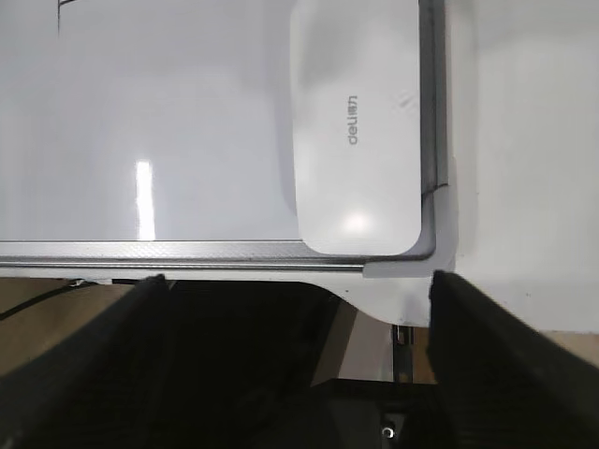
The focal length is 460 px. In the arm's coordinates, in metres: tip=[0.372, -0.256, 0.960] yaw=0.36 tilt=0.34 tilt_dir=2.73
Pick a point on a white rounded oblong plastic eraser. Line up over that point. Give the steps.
White rounded oblong plastic eraser: pixel (356, 126)
Where the gripper would land: (348, 217)
Offset right in the picture ≈ 0.003 m
Offset up in the picture ≈ 0.045 m
Picture right, in the arm's axes = (cos(yaw), sin(yaw)) = (cos(0.36), sin(0.36)) = (0.936, 0.352)
Picture up, in the arm's axes = (-sin(yaw), cos(yaw)) = (-0.352, 0.936)
Move = offset right * picture right + offset up * picture up = 0.003 * (0.936, 0.352) + 0.045 * (-0.352, 0.936) = (-0.013, 0.043) m
Target = tip + move = (0.372, -0.256) + (-0.013, 0.043) = (0.359, -0.213) m
Length of the move = sqrt((-0.013)^2 + 0.043^2) = 0.045 m
Lined up before the move (within 0.02 m)? 0.045 >= 0.02, so no
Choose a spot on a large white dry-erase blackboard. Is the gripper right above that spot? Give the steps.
Large white dry-erase blackboard: pixel (169, 112)
Where the gripper would land: (348, 217)
Offset right in the picture ≈ -0.112 m
Offset up in the picture ≈ 0.052 m
Picture right, in the arm's axes = (cos(yaw), sin(yaw)) = (cos(0.36), sin(0.36)) = (0.936, 0.352)
Picture up, in the arm's axes = (-sin(yaw), cos(yaw)) = (-0.352, 0.936)
Move = offset right * picture right + offset up * picture up = -0.112 * (0.936, 0.352) + 0.052 * (-0.352, 0.936) = (-0.123, 0.009) m
Target = tip + move = (0.372, -0.256) + (-0.123, 0.009) = (0.249, -0.247) m
Length of the move = sqrt((-0.123)^2 + 0.009^2) = 0.123 m
Lined up (within 0.02 m)? 0.123 >= 0.02, so no
